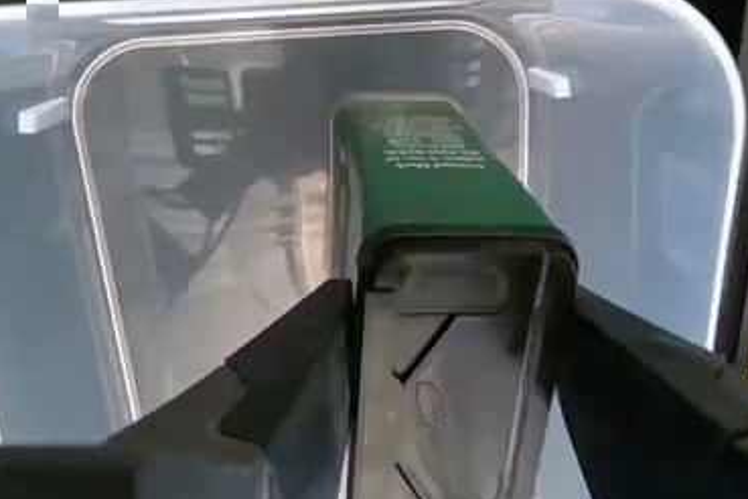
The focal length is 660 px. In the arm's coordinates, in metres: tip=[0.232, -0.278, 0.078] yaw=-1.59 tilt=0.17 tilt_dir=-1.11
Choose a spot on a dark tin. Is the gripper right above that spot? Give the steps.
Dark tin: at (444, 305)
Where the gripper would land: (453, 306)
Offset right in the image ~ -0.005 m
Offset up in the image ~ 0.008 m
Image right, in the arm's axes = (cos(yaw), sin(yaw)) = (cos(-1.59), sin(-1.59)) = (-0.019, -1.000)
Image up, in the arm's axes = (-sin(yaw), cos(yaw)) = (1.000, -0.019)
Move = offset right * image right + offset up * image up = -0.005 * (-0.019, -1.000) + 0.008 * (1.000, -0.019) = (0.008, 0.005) m
New position = tip + move = (0.232, -0.278) + (0.008, 0.005) = (0.240, -0.273) m
Distance to move = sqrt(0.008**2 + 0.005**2) = 0.009 m
Lined up (within 0.02 m)? 0.009 < 0.02, so yes
